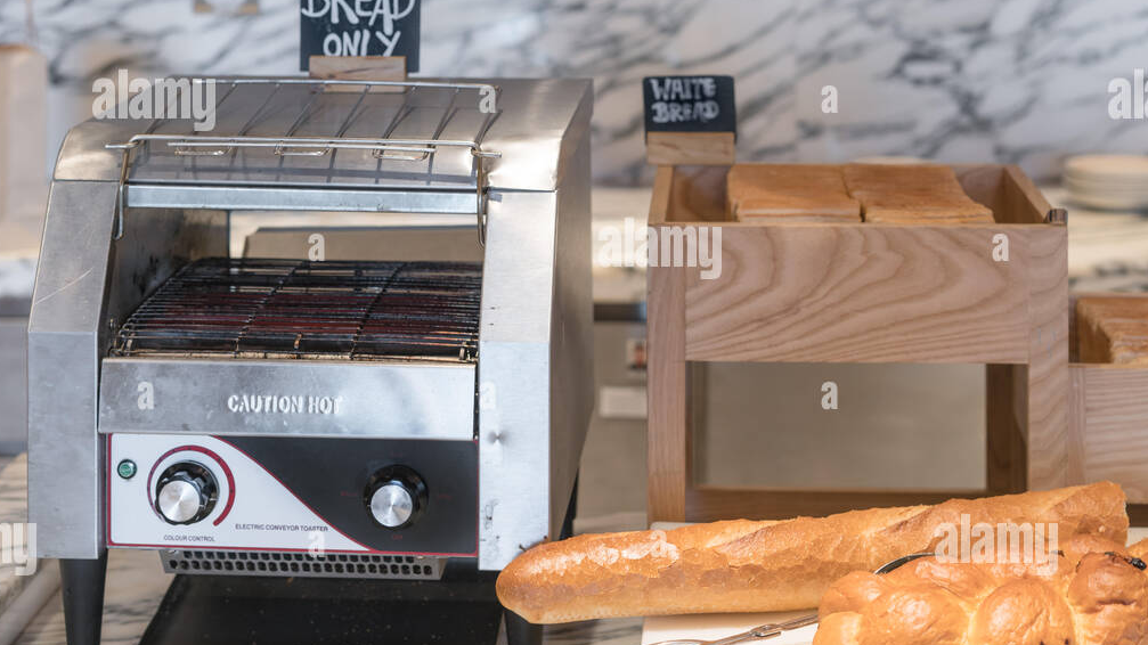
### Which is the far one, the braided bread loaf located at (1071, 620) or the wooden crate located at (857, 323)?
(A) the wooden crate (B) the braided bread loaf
(A)

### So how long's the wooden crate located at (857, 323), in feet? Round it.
1 ft.

